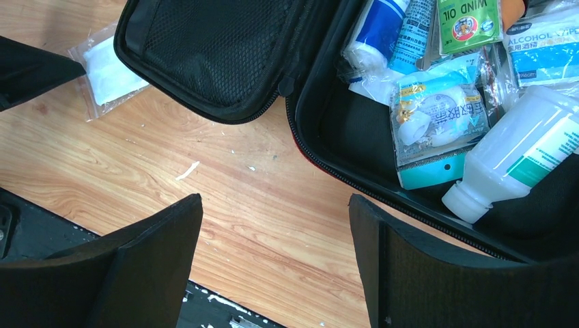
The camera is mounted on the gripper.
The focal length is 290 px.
**Question:** Turn this picture upside down. Is the blue tube then on the left or right of the white bottle near (519, 160)?
**Answer:** right

**Question:** Would you be wrong to say the blue tube is in neither the centre nor the right of the picture?
**Answer:** yes

**Question:** If only the white bottle near (519, 160) can be moved, which way, right or left, should it go in the camera image to line up with the gripper?
**Answer:** left

**Question:** In top-left-origin pixel coordinates, is the y of the teal-edged packet near (437, 119) minus the y of the green sachet near (468, 20) negative or positive?
**Answer:** positive

